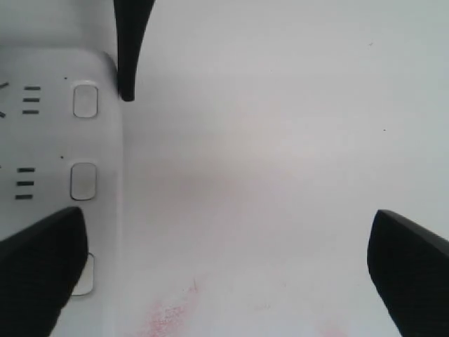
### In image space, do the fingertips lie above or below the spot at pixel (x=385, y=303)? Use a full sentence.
The fingertips appear above the spot at pixel (x=385, y=303) in the image.

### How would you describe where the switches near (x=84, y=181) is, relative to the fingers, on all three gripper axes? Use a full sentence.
The gripper-frame move from the fingertips to the switches near (x=84, y=181) is 67 millimetres left, 4 millimetres up and 52 millimetres forward.

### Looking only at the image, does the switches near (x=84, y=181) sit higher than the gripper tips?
Yes.

